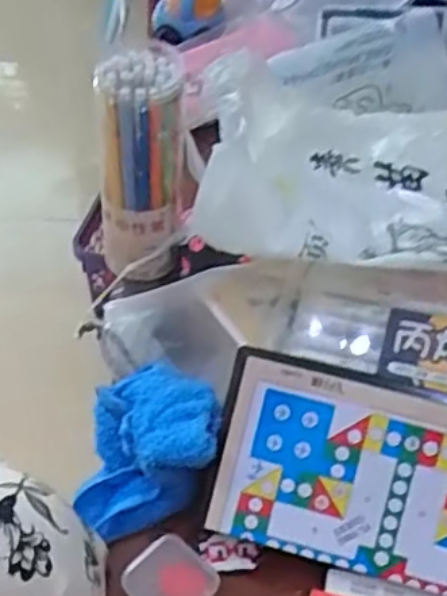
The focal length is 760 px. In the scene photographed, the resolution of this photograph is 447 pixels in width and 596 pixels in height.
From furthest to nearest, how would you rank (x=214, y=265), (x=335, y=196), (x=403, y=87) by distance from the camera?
(x=403, y=87), (x=214, y=265), (x=335, y=196)

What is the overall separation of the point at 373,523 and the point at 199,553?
105 millimetres

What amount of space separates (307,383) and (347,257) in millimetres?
75

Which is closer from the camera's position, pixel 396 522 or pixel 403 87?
pixel 396 522

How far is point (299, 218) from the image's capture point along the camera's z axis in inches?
17.54

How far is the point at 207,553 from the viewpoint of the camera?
17.86 inches

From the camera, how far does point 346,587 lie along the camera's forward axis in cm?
43.3

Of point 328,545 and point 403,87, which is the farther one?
point 403,87

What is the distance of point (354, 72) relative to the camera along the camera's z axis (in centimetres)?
68.7

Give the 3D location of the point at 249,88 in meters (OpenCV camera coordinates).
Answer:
(0.016, -0.136, 0.522)

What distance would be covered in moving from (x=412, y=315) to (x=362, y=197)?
0.084m

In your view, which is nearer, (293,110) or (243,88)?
(243,88)

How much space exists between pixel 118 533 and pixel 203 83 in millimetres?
290

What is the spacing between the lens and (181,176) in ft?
1.835

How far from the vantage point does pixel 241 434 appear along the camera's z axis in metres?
0.443

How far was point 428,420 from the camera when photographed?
0.431 m

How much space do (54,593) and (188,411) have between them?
0.134 m

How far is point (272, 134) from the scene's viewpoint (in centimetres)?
57.6

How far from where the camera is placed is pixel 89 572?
15.32 inches

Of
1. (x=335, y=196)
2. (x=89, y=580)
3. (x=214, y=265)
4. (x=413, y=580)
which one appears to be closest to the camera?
(x=89, y=580)

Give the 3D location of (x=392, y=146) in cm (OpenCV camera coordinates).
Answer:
(11.8, -10.5, 56.7)

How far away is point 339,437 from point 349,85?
0.366m

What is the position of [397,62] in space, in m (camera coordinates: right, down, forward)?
(0.145, -0.196, 0.685)
